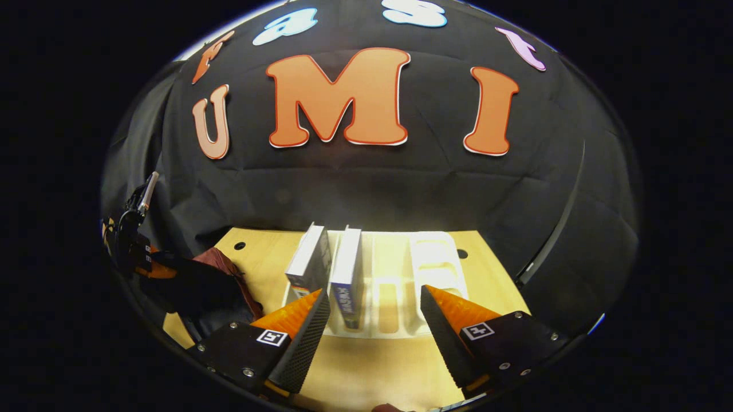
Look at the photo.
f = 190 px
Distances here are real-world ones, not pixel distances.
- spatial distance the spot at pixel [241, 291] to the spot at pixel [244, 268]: 16.1 centimeters
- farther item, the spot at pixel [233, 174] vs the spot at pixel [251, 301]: The spot at pixel [233, 174]
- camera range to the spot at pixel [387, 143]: 39.9 centimeters
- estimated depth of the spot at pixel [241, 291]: 35.6 centimeters
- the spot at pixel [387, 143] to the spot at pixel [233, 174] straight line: 50.4 centimeters
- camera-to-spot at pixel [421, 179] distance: 47.1 centimeters
